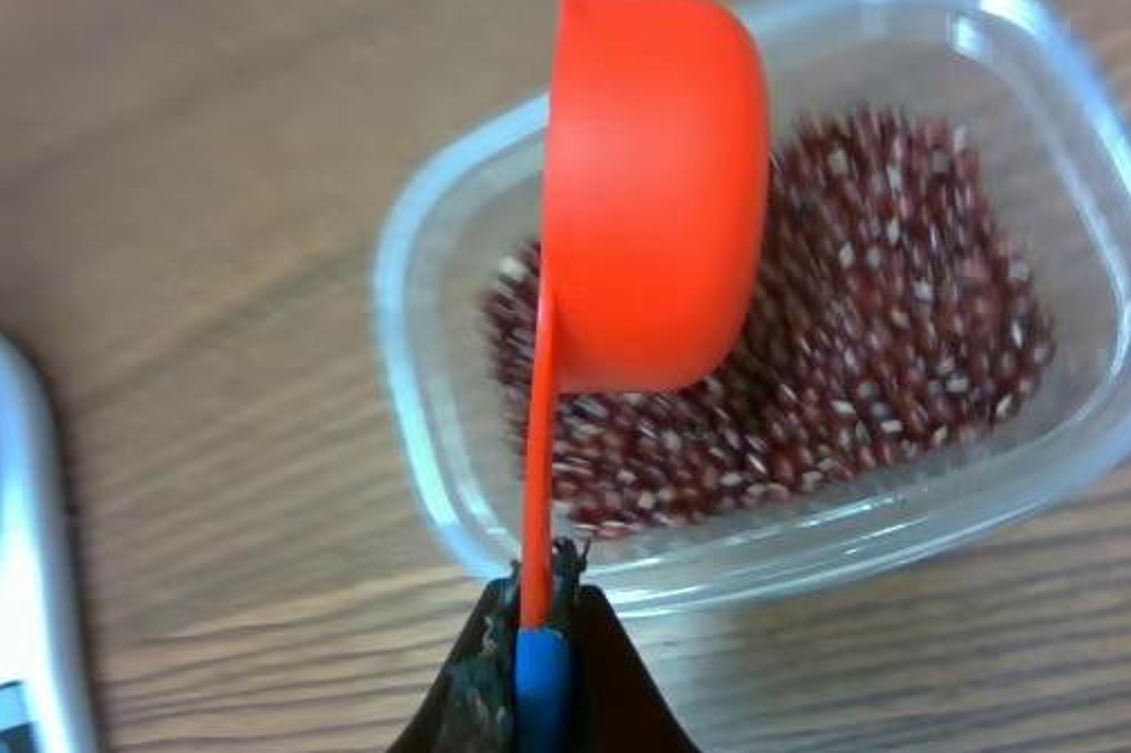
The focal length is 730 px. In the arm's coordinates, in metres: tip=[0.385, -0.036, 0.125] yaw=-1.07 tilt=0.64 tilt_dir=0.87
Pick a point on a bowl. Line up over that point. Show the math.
Bowl: pixel (924, 36)
Where the gripper would land: (638, 566)
Gap right in the image ≈ 0.064 m
Gap up in the image ≈ 0.113 m
Image right, in the arm's axes = (cos(yaw), sin(yaw)) = (cos(-1.07), sin(-1.07)) = (0.480, -0.877)
Image up, in the arm's axes = (-sin(yaw), cos(yaw)) = (0.877, 0.480)
Move = gap right × image right + gap up × image up = 0.064 × (0.480, -0.877) + 0.113 × (0.877, 0.480) = (0.130, -0.002) m
New position = tip + move = (0.385, -0.036) + (0.130, -0.002) = (0.515, -0.038) m
Distance to move = √(0.130² + (-0.002)²) = 0.130 m
Lined up before the move (within 0.02 m)? 0.130 ≥ 0.02, so no
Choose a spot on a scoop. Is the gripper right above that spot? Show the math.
Scoop: pixel (656, 141)
Where the gripper would land: (638, 566)
Gap right in the image ≈ 0.015 m
Gap up in the image ≈ 0.060 m
Image right, in the arm's axes = (cos(yaw), sin(yaw)) = (cos(-1.07), sin(-1.07)) = (0.480, -0.877)
Image up, in the arm's axes = (-sin(yaw), cos(yaw)) = (0.877, 0.480)
Move = gap right × image right + gap up × image up = 0.015 × (0.480, -0.877) + 0.060 × (0.877, 0.480) = (0.060, 0.016) m
New position = tip + move = (0.385, -0.036) + (0.060, 0.016) = (0.445, -0.020) m
Distance to move = √(0.060² + 0.016²) = 0.062 m
Lined up (within 0.02 m)? 0.062 ≥ 0.02, so no
